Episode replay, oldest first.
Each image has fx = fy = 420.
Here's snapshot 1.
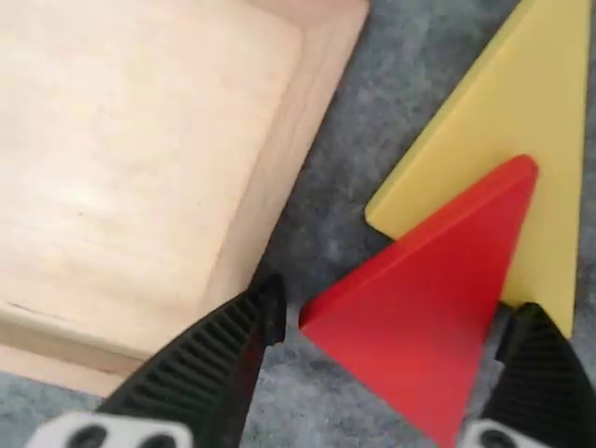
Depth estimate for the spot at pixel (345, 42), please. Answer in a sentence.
I'd say 8.6 cm.

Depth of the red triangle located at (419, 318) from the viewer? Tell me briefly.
10.9 cm from the camera.

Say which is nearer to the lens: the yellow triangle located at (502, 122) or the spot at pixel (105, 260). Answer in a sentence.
The yellow triangle located at (502, 122) is in front.

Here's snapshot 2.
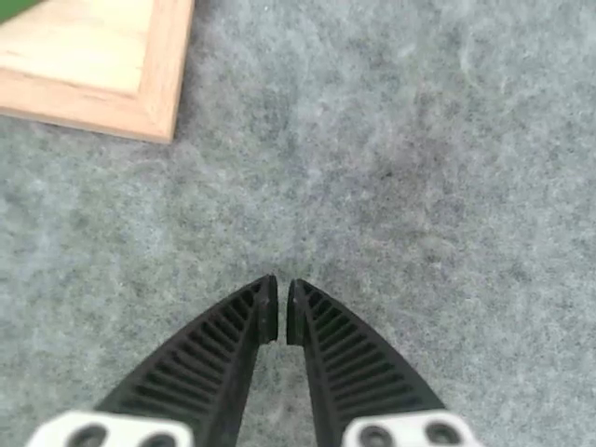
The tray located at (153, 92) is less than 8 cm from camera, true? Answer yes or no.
no

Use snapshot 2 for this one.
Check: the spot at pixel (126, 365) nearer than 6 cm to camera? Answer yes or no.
no

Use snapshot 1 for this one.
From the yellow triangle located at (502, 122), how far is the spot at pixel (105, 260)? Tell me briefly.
Approximately 10.7 cm.

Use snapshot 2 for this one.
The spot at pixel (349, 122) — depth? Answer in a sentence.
That's 14.3 cm.

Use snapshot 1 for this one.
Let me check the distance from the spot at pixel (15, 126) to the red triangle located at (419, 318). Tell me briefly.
About 11.2 cm.

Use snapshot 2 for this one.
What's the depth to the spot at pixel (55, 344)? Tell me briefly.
12.2 cm from the camera.

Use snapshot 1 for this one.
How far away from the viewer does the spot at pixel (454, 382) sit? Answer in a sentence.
That's 12.0 cm.

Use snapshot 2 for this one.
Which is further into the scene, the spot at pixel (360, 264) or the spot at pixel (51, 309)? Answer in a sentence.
I'd go with the spot at pixel (360, 264).

